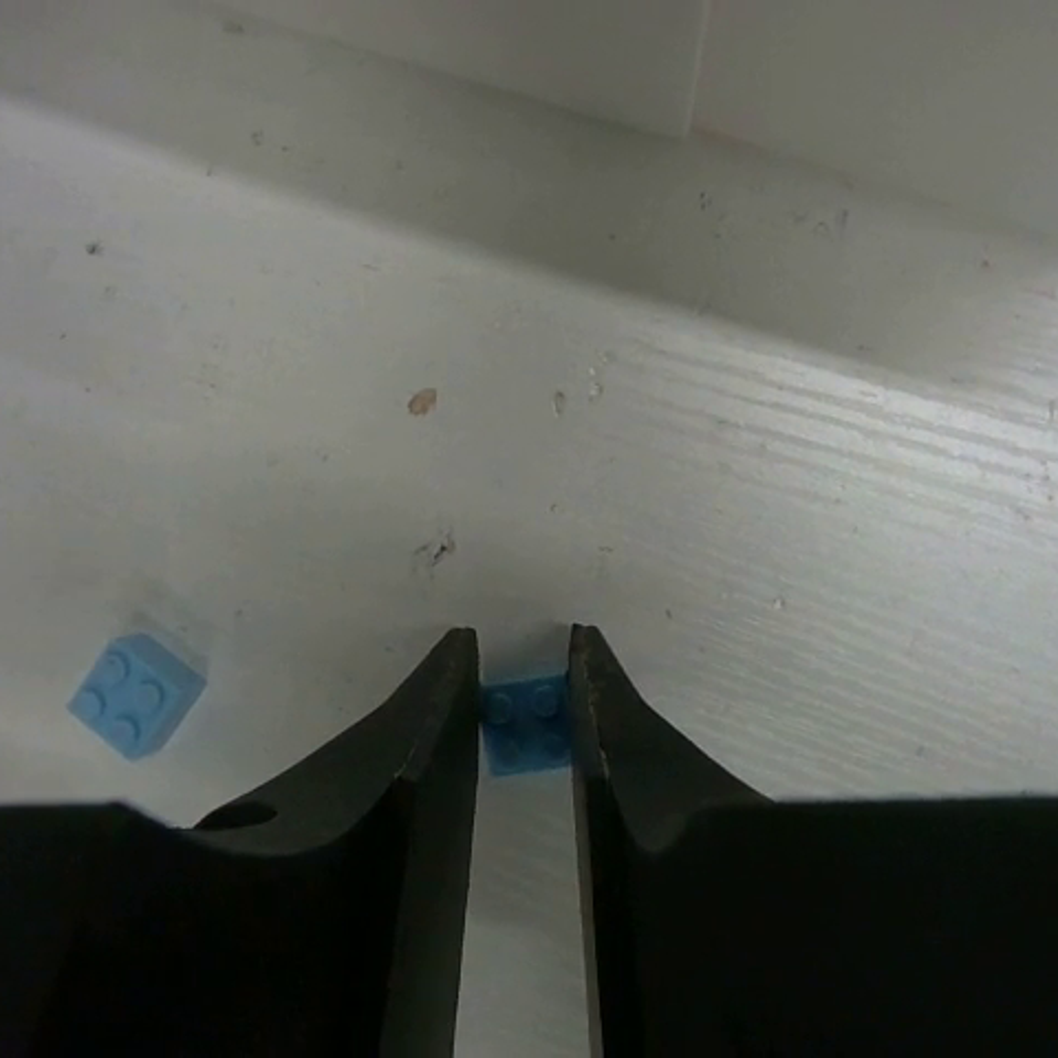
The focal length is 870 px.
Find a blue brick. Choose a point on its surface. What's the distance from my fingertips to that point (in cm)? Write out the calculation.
Where the fingertips would meet: at (527, 648), depth ≈ 14.9 cm
Blue brick: at (139, 688), depth ≈ 15.2 cm
Ahead = object depth - fingertip depth = 15.2 - 14.9 = 0.3 cm
Right of the fingertips ≈ -6.8 cm
Down from the fingertips ≈ 0.8 cm
Straight-line distance = √(ahead² + right² + down²) = √(0.3² + (-6.8)² + 0.8²) = 6.9 cm
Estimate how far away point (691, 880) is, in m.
0.034
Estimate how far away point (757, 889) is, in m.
0.032
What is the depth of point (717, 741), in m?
0.152
